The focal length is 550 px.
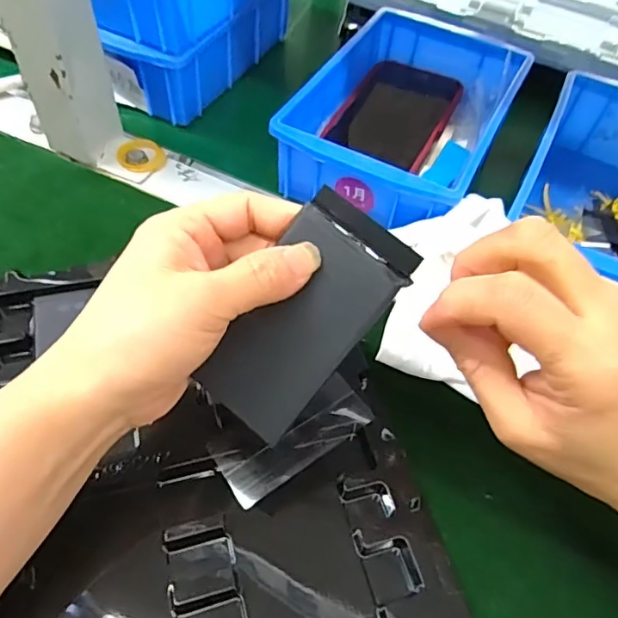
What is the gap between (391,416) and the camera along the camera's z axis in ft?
1.01

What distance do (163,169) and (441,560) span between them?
0.32 m

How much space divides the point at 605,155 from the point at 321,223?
13.63 inches

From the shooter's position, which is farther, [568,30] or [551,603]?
[568,30]

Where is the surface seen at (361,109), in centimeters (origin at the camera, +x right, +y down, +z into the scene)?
(4.6, -17.4, 47.7)

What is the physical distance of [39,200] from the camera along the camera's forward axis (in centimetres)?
38.0

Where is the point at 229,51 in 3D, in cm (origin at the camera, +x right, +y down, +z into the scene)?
(-6.6, -21.4, 45.2)

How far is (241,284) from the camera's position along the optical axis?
21.1 cm

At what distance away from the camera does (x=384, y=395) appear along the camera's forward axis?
31.3 cm

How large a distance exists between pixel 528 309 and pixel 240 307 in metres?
0.10

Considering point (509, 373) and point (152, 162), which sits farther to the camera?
point (152, 162)

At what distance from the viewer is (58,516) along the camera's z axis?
0.23 m

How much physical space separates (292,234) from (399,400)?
129 millimetres

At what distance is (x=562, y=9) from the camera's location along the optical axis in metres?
0.54

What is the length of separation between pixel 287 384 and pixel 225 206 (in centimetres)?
8.2

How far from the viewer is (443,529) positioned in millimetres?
275

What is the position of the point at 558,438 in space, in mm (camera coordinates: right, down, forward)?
(91, 47, 198)

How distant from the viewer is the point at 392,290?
0.23 metres

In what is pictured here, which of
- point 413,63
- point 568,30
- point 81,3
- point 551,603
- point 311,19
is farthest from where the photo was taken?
point 311,19

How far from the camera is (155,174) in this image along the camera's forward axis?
409 millimetres

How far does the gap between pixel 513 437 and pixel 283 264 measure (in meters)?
0.11

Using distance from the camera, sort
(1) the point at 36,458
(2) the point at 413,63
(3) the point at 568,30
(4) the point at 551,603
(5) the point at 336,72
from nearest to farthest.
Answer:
(1) the point at 36,458, (4) the point at 551,603, (5) the point at 336,72, (2) the point at 413,63, (3) the point at 568,30

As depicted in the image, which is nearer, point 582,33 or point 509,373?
point 509,373
